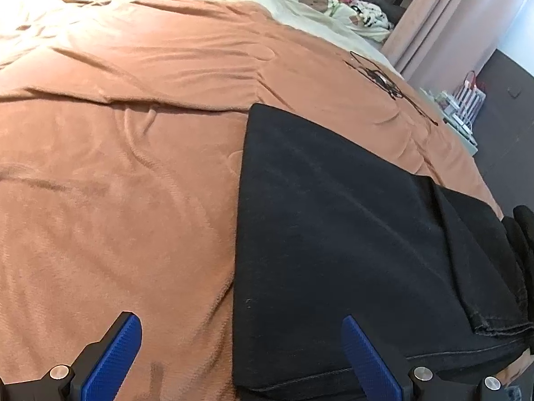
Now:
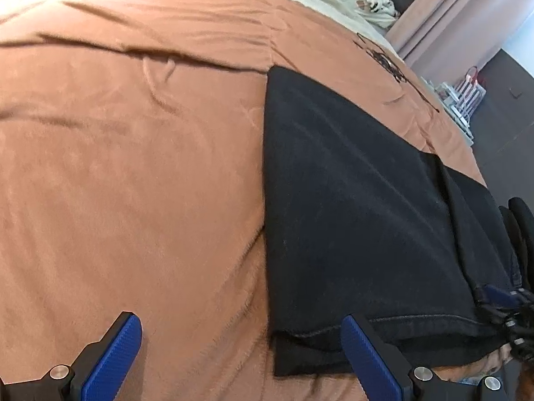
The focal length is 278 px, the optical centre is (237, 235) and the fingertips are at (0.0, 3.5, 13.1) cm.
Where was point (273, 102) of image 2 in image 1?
[250, 145]
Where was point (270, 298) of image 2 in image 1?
[234, 353]
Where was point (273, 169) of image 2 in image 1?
[244, 220]
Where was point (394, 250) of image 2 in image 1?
[372, 291]
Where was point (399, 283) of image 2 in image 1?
[374, 327]
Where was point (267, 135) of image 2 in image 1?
[241, 182]
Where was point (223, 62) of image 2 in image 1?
[202, 106]
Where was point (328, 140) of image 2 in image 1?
[305, 181]
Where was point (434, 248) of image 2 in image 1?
[420, 280]
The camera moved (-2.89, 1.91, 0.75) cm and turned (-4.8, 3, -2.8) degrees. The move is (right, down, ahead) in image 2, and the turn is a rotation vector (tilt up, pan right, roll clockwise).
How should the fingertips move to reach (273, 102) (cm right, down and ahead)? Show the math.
Same point in image 1: (250, 145)
Lens distortion: too large to triangulate
Estimated depth: about 23.0 cm
Right of the camera: about 3.2 cm
Down from the camera: about -12.1 cm
Offset = (right, down, depth) - fingertips = (3.2, -12.1, 23.0) - (0.0, 3.5, 13.1) = (3.2, -15.6, 9.9) cm
Between the fingers? no
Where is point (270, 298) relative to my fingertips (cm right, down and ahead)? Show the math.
Same point in image 1: (234, 353)
Lens distortion: small
Corrected for the turn = (234, 353) rotated by (4.8, -3, 2.8) degrees = (215, 326)
Shift in x = 215 - 270 = -55 px
Pixels from centre = 215 - 237 = -22 px
Depth = (focal length * move right - pixels from centre * move ahead) / shift = (278 * (-2.89) - (-22) * 0.75) / (-55) = (-803.42 - (-16.5)) / (-55) = -786.92 / (-55) = 14.3 cm
Right of the camera = (x - centre x) * depth / focal length = (270 - 237) * 14.3 / 278 = 1.7 cm
Down from the camera = (y - centre y) * depth / focal length = (298 - 235) * 14.3 / 278 = 3.2 cm
Offset = (right, down, depth) - fingertips = (1.7, 3.2, 14.3) - (0.0, 3.5, 13.1) = (1.7, -0.3, 1.2) cm
Between the fingers? maybe
